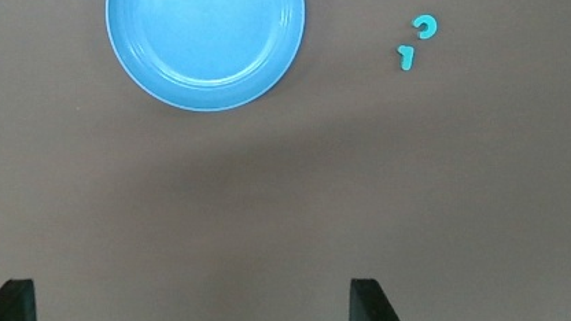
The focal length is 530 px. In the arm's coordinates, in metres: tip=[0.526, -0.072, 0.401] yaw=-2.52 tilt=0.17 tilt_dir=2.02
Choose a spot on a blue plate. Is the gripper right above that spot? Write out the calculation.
Blue plate: pixel (206, 8)
Going straight down, the gripper lands at: (229, 51)
Error right in the image ~ -0.022 m
Error up in the image ~ 0.044 m
Image right, in the arm's axes = (cos(yaw), sin(yaw)) = (cos(-2.52), sin(-2.52)) = (-0.813, -0.582)
Image up, in the arm's axes = (-sin(yaw), cos(yaw)) = (0.582, -0.813)
Move = error right * image right + error up * image up = -0.022 * (-0.813, -0.582) + 0.044 * (0.582, -0.813) = (0.043, -0.023) m
Goal = tip + move = (0.526, -0.072) + (0.043, -0.023) = (0.569, -0.095) m
Length of the move = sqrt(0.043**2 + (-0.023)**2) = 0.049 m
Lined up (within 0.02 m)? 0.049 >= 0.02, so no
